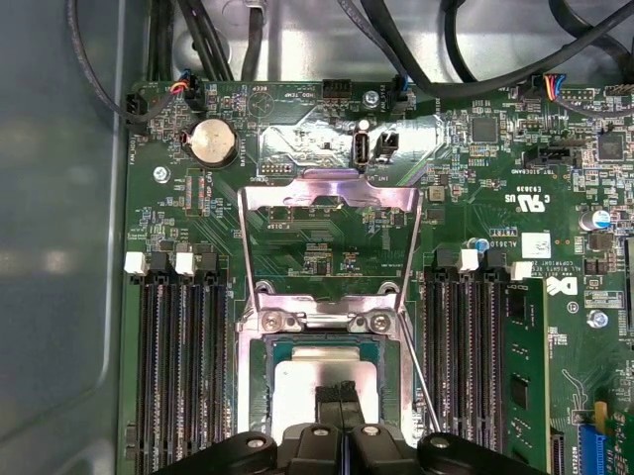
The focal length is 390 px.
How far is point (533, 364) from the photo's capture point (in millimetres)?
146

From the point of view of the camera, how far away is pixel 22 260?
4.67 inches

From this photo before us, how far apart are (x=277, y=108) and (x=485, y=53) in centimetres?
10.8

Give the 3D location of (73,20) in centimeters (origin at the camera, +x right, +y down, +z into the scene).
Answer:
(-8.5, -7.8, 13.7)

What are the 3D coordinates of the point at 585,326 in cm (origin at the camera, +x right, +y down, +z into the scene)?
(12.0, 3.8, 17.3)

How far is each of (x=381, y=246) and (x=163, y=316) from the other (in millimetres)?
100

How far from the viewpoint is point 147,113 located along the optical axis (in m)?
0.163

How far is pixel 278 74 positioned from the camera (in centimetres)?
19.6

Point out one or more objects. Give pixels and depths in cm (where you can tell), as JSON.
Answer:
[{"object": "thin locking lever", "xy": [419, 372], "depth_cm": 17.0}, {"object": "cpu cover", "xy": [332, 195]}]

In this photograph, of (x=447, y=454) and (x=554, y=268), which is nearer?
(x=447, y=454)

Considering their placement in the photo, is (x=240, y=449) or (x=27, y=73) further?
(x=27, y=73)

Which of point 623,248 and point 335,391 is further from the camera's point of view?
point 623,248

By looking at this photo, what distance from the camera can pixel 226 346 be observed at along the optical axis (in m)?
0.171

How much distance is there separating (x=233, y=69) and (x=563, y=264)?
18.2 centimetres

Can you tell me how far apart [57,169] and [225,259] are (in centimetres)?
7.1

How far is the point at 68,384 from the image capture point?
14.0 centimetres

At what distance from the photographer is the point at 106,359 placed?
16.5cm

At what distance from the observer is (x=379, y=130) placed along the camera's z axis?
17.9 cm
